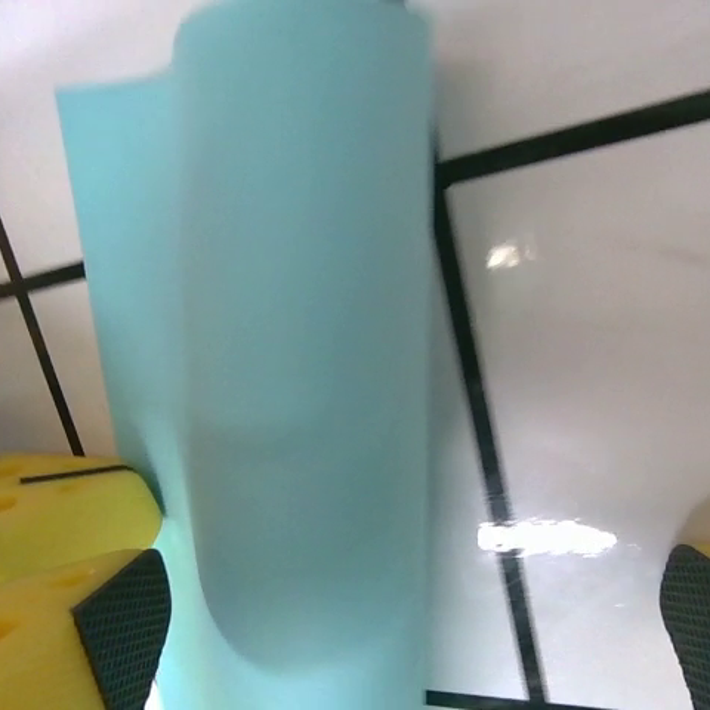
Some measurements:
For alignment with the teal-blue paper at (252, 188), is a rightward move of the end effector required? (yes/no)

no

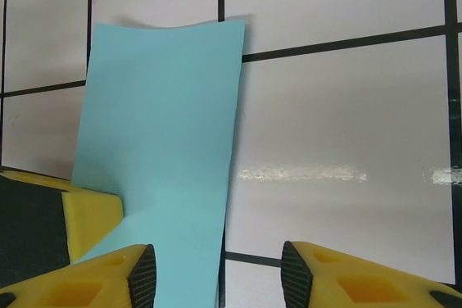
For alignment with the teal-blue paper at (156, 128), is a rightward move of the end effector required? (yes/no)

no

